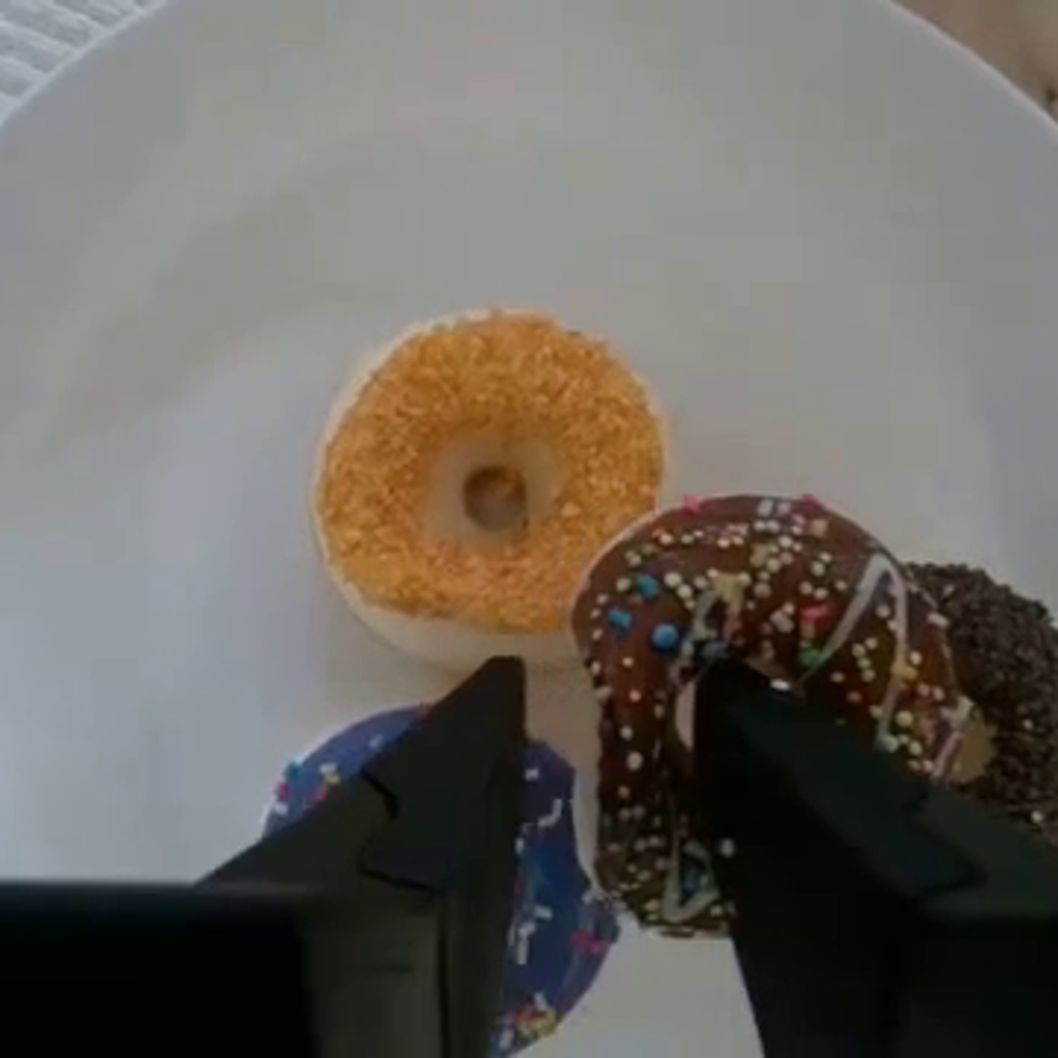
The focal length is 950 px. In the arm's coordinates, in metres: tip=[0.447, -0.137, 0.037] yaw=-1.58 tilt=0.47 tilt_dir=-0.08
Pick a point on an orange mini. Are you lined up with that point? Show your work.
Orange mini: at (489, 504)
Spot straight below the gripper: (611, 704)
Error right in the picture: about -0.014 m
Error up in the picture: about 0.026 m
Picture right, in the arm's axes = (cos(yaw), sin(yaw)) = (cos(-1.58), sin(-1.58)) = (-0.009, -1.000)
Picture up, in the arm's axes = (-sin(yaw), cos(yaw)) = (1.000, -0.009)
Move = error right * picture right + error up * picture up = -0.014 * (-0.009, -1.000) + 0.026 * (1.000, -0.009) = (0.026, 0.014) m
New position = tip + move = (0.447, -0.137) + (0.026, 0.014) = (0.473, -0.123) m
Distance to move = sqrt(0.026^2 + 0.014^2) = 0.030 m
Lined up (within 0.02 m)? 0.030 >= 0.02, so no
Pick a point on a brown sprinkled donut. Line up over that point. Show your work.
Brown sprinkled donut: at (768, 662)
Spot straight below the gripper: (611, 704)
Error right in the picture: about 0.016 m
Error up in the picture: about 0.005 m
Picture right, in the arm's axes = (cos(yaw), sin(yaw)) = (cos(-1.58), sin(-1.58)) = (-0.009, -1.000)
Picture up, in the arm's axes = (-sin(yaw), cos(yaw)) = (1.000, -0.009)
Move = error right * picture right + error up * picture up = 0.016 * (-0.009, -1.000) + 0.005 * (1.000, -0.009) = (0.005, -0.016) m
New position = tip + move = (0.447, -0.137) + (0.005, -0.016) = (0.452, -0.153) m
Distance to move = sqrt(0.005^2 + (-0.016)^2) = 0.017 m
Lined up before the move (within 0.02 m)? 0.017 < 0.02, so yes
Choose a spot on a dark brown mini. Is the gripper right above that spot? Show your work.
Dark brown mini: at (1021, 692)
Spot straight below the gripper: (611, 704)
Error right in the picture: about 0.052 m
Error up in the picture: about 0.001 m
Picture right, in the arm's axes = (cos(yaw), sin(yaw)) = (cos(-1.58), sin(-1.58)) = (-0.009, -1.000)
Picture up, in the arm's axes = (-sin(yaw), cos(yaw)) = (1.000, -0.009)
Move = error right * picture right + error up * picture up = 0.052 * (-0.009, -1.000) + 0.001 * (1.000, -0.009) = (0.001, -0.052) m
New position = tip + move = (0.447, -0.137) + (0.001, -0.052) = (0.448, -0.189) m
Distance to move = sqrt(0.001^2 + (-0.052)^2) = 0.052 m
Lined up (within 0.02 m)? 0.052 >= 0.02, so no
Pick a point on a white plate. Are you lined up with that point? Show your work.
White plate: at (104, 351)
Spot straight below the gripper: (611, 704)
Error right in the picture: about -0.069 m
Error up in the picture: about 0.050 m
Picture right, in the arm's axes = (cos(yaw), sin(yaw)) = (cos(-1.58), sin(-1.58)) = (-0.009, -1.000)
Picture up, in the arm's axes = (-sin(yaw), cos(yaw)) = (1.000, -0.009)
Move = error right * picture right + error up * picture up = -0.069 * (-0.009, -1.000) + 0.050 * (1.000, -0.009) = (0.051, 0.069) m
New position = tip + move = (0.447, -0.137) + (0.051, 0.069) = (0.498, -0.068) m
Distance to move = sqrt(0.051^2 + 0.069^2) = 0.086 m
Lined up (within 0.02 m)? 0.086 >= 0.02, so no
